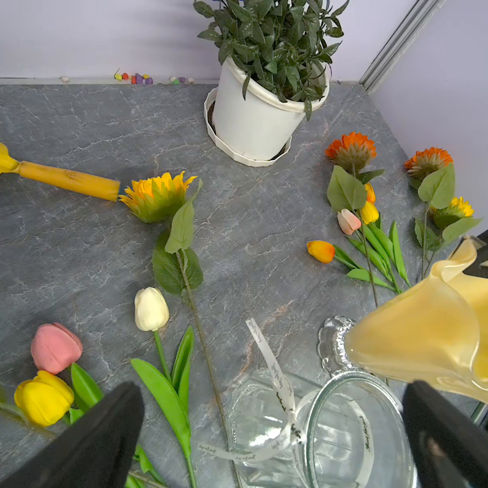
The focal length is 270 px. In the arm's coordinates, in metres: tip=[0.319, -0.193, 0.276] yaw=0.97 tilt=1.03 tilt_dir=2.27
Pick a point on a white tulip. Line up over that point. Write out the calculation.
White tulip: at (151, 312)
Spot straight below the gripper: (176, 399)
Error right in the image: about -0.040 m
Error up in the image: about 0.078 m
Image right, in the arm's axes = (cos(yaw), sin(yaw)) = (cos(0.97), sin(0.97)) = (0.565, 0.825)
Image up, in the arm's axes = (-sin(yaw), cos(yaw)) = (-0.825, 0.565)
Move = error right * image right + error up * image up = -0.040 * (0.565, 0.825) + 0.078 * (-0.825, 0.565) = (-0.087, 0.011) m
New position = tip + move = (0.319, -0.193) + (-0.087, 0.011) = (0.232, -0.182) m
Length of the move = sqrt((-0.087)^2 + 0.011^2) = 0.088 m
Lined up before moving (within 0.02 m)? 0.088 >= 0.02, so no
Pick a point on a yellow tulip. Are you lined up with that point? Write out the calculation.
Yellow tulip: at (43, 395)
Spot straight below the gripper: (176, 399)
Error right in the image: about -0.115 m
Error up in the image: about 0.003 m
Image right, in the arm's axes = (cos(yaw), sin(yaw)) = (cos(0.97), sin(0.97)) = (0.565, 0.825)
Image up, in the arm's axes = (-sin(yaw), cos(yaw)) = (-0.825, 0.565)
Move = error right * image right + error up * image up = -0.115 * (0.565, 0.825) + 0.003 * (-0.825, 0.565) = (-0.067, -0.093) m
New position = tip + move = (0.319, -0.193) + (-0.067, -0.093) = (0.252, -0.286) m
Length of the move = sqrt((-0.067)^2 + (-0.093)^2) = 0.115 m
Lined up (within 0.02 m)? 0.115 >= 0.02, so no
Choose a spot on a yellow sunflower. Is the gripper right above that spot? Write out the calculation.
Yellow sunflower: at (154, 200)
Spot straight below the gripper: (176, 399)
Error right in the image: about -0.060 m
Error up in the image: about 0.195 m
Image right, in the arm's axes = (cos(yaw), sin(yaw)) = (cos(0.97), sin(0.97)) = (0.565, 0.825)
Image up, in the arm's axes = (-sin(yaw), cos(yaw)) = (-0.825, 0.565)
Move = error right * image right + error up * image up = -0.060 * (0.565, 0.825) + 0.195 * (-0.825, 0.565) = (-0.195, 0.061) m
New position = tip + move = (0.319, -0.193) + (-0.195, 0.061) = (0.124, -0.132) m
Length of the move = sqrt((-0.195)^2 + 0.061^2) = 0.204 m
Lined up (within 0.02 m)? 0.204 >= 0.02, so no
